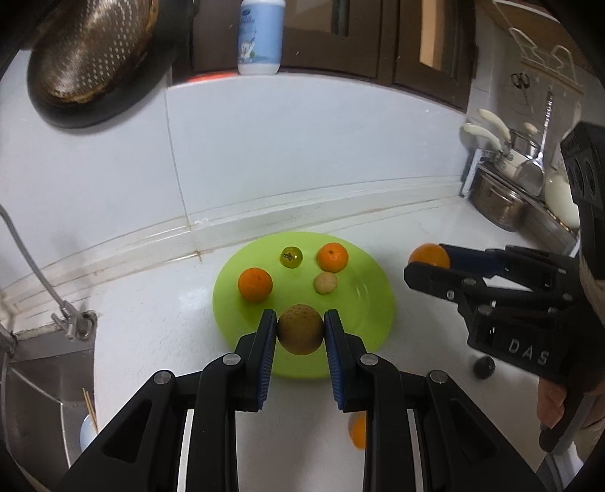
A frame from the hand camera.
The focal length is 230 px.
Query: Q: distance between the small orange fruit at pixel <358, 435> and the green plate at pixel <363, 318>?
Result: Roughly 13.5 centimeters in a straight line.
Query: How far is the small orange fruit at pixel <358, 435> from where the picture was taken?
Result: Somewhere near 14.8 centimeters.
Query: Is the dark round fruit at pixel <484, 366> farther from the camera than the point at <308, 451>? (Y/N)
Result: Y.
